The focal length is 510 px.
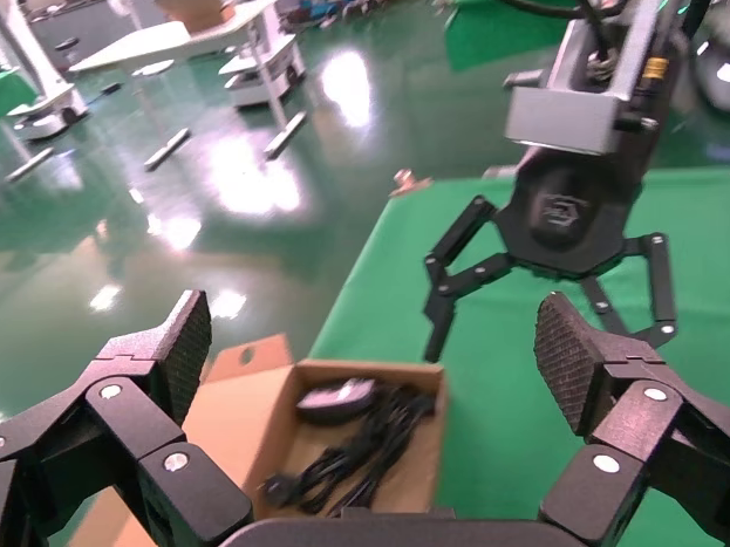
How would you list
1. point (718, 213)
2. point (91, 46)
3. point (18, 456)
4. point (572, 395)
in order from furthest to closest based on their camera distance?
point (91, 46), point (718, 213), point (572, 395), point (18, 456)

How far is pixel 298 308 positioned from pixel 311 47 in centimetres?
316.8

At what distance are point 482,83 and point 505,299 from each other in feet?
8.122

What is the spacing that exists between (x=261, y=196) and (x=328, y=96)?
1.108m

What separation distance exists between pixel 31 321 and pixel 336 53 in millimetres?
2856

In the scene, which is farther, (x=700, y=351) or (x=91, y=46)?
(x=91, y=46)

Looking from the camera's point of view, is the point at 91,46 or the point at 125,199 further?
the point at 91,46

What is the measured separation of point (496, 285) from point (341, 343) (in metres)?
0.216

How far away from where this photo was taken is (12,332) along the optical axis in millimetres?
2144

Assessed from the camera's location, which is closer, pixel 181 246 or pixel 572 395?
pixel 572 395

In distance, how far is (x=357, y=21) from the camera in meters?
4.434

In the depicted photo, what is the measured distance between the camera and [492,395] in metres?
0.558

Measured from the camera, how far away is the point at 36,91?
409.1cm

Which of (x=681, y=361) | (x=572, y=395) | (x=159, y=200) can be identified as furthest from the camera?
(x=159, y=200)

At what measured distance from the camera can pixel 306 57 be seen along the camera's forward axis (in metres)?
4.073

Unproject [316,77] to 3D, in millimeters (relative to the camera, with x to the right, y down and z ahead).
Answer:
(-344, -1387, 3615)

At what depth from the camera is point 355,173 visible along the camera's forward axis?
2.444 meters

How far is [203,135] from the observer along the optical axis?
129.90 inches

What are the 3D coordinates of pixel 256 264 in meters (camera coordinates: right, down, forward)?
(-0.453, -0.039, 2.095)

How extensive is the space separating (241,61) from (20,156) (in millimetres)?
2002

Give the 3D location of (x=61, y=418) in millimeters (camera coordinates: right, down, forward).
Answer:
(-61, 29, 99)

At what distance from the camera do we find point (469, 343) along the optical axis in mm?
617

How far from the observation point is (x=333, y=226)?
7.086ft
